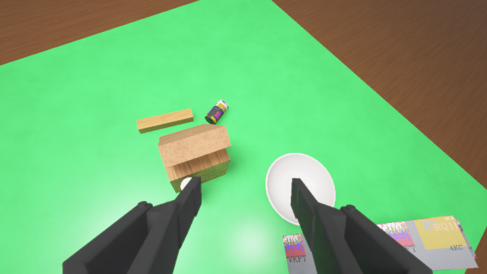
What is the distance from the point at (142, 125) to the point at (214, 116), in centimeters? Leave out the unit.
13.4
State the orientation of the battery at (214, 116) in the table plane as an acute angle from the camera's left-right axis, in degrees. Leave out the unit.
58
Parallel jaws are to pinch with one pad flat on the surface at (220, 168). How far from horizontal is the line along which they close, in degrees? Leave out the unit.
0
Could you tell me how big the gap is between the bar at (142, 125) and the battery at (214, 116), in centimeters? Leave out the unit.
2.2
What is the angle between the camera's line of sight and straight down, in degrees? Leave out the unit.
28
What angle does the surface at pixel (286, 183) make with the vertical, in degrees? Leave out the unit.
90
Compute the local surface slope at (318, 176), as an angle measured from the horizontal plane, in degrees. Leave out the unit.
50
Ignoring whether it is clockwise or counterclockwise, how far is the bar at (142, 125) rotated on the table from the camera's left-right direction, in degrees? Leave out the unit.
21
